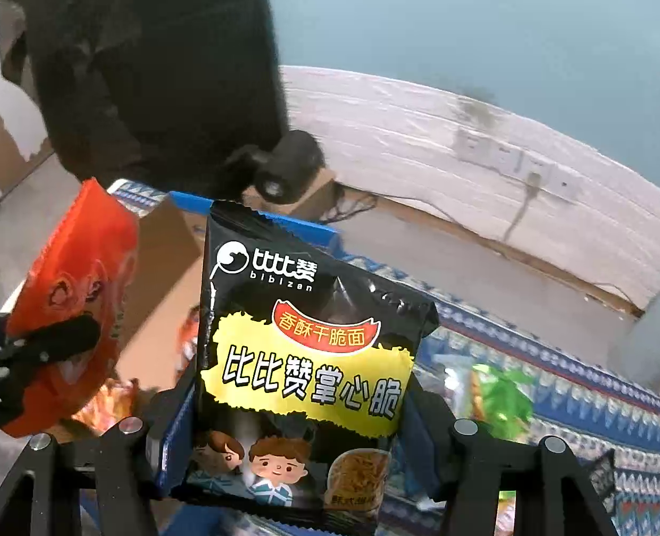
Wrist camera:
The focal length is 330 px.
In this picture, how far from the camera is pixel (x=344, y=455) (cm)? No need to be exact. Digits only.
9
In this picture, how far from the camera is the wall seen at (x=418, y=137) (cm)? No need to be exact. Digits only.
77
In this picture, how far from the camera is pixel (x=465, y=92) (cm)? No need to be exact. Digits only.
62
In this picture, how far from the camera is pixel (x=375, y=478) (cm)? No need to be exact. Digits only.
9
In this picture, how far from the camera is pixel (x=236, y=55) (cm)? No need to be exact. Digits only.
64
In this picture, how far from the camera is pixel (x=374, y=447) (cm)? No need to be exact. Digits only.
9
